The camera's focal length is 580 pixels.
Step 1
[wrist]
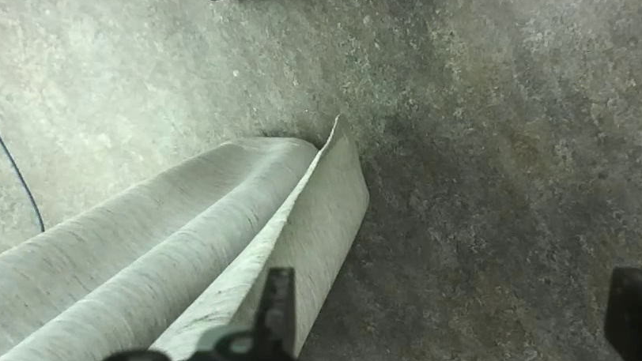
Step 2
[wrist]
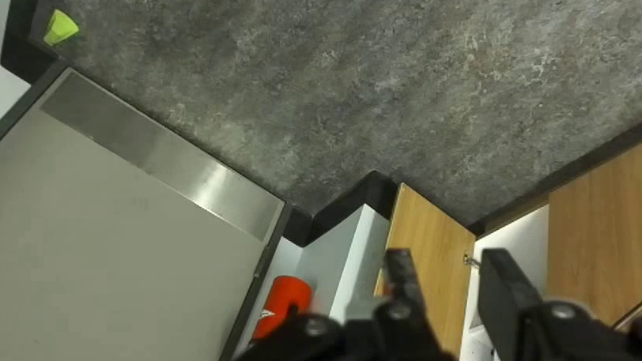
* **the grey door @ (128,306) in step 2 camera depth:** 1.80 m
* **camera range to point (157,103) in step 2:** 2.10 m
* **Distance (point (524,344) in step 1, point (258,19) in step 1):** 1.01 m
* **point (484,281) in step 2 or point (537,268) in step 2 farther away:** Point (537,268) in step 2
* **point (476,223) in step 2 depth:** 2.09 m
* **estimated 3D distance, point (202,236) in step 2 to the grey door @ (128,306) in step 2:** 0.36 m
